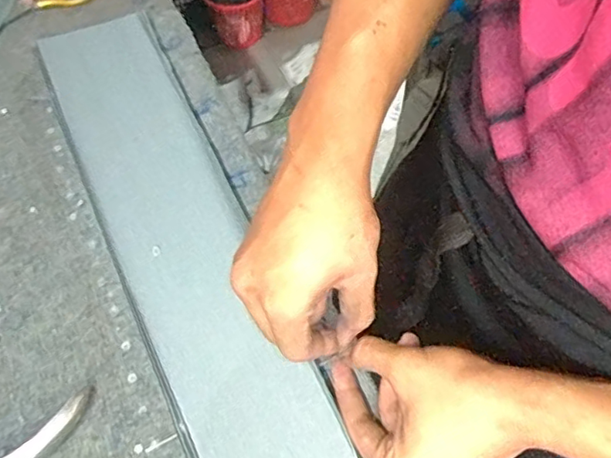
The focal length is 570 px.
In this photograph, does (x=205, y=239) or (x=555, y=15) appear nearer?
(x=555, y=15)

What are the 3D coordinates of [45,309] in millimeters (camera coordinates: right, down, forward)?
(-205, 63, 450)

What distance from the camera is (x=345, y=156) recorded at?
338mm

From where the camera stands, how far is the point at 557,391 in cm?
30.8

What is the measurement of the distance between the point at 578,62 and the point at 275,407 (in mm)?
273

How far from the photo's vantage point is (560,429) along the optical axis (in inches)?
11.84

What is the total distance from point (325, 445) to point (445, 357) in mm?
98

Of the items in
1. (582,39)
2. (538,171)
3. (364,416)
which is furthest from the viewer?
(364,416)

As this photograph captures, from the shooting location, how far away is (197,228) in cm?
45.9

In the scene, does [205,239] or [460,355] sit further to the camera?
[205,239]

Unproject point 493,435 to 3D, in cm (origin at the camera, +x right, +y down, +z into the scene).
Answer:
(10.4, 11.4, 32.1)

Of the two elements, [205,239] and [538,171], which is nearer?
[538,171]

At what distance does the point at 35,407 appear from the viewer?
408 millimetres

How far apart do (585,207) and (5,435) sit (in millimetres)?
393

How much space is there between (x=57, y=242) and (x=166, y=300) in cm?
12.8

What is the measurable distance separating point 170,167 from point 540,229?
1.067ft

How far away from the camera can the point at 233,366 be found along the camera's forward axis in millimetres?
402

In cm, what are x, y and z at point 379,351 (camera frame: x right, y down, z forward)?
(4.7, 7.8, 36.9)

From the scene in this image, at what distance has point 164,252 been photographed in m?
0.45

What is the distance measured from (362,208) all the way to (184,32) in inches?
14.89

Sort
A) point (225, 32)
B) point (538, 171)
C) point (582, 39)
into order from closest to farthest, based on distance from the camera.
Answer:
point (582, 39)
point (538, 171)
point (225, 32)

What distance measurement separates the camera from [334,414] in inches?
15.11

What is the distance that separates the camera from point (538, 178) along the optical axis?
270 mm
